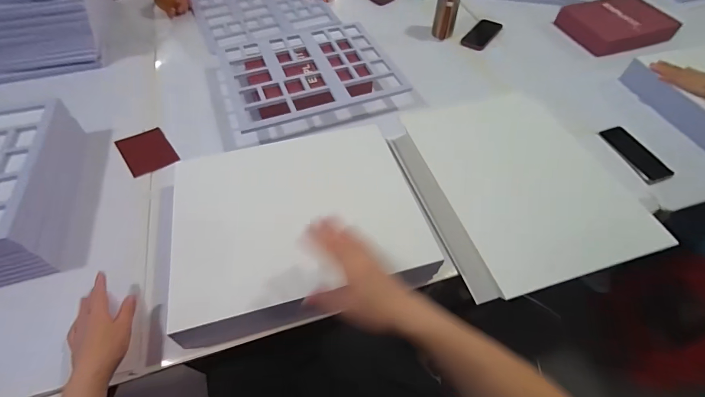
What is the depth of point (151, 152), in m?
0.762
